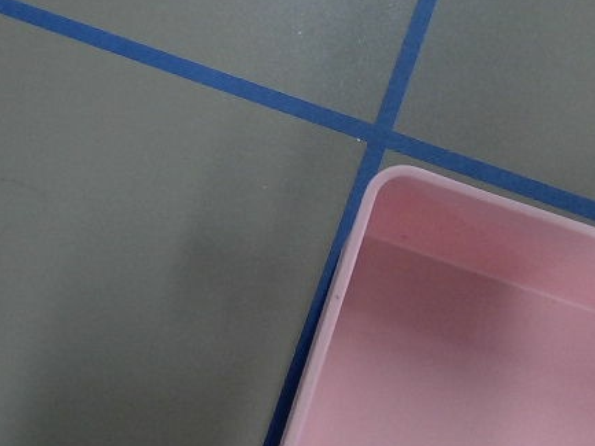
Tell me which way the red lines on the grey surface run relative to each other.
The lines on the grey surface are blue, not red, and they cross each other.
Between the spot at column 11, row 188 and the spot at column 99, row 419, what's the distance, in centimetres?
Roughly 12.7 centimetres
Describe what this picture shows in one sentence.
The corner of an empty pink plastic container sits on a grey surface marked with crossing blue lines.
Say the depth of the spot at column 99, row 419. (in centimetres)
Roughly 31.2 centimetres
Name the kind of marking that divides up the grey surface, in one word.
Lines
